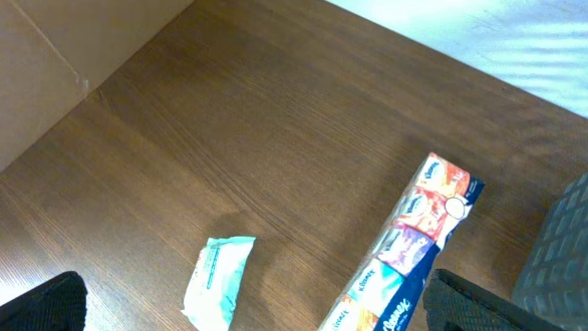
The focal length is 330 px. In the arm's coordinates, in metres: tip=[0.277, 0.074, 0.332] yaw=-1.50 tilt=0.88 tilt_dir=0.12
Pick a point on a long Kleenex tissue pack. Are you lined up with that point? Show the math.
Long Kleenex tissue pack: at (363, 327)
Spot straight below the gripper: (283, 314)
Offset right in the image ≈ 0.087 m
Offset up in the image ≈ -0.013 m
Image right, in the arm's axes = (cos(yaw), sin(yaw)) = (cos(-1.50), sin(-1.50)) = (0.071, -0.997)
Image up, in the arm's axes = (-sin(yaw), cos(yaw)) = (0.997, 0.071)
Move = offset right * image right + offset up * image up = 0.087 * (0.071, -0.997) + (-0.013) * (0.997, 0.071) = (-0.007, -0.088) m
New position = tip + move = (0.277, 0.074) + (-0.007, -0.088) = (0.270, -0.014) m
Length of the move = sqrt((-0.007)^2 + (-0.088)^2) = 0.088 m
Lined up (within 0.02 m)? 0.088 >= 0.02, so no
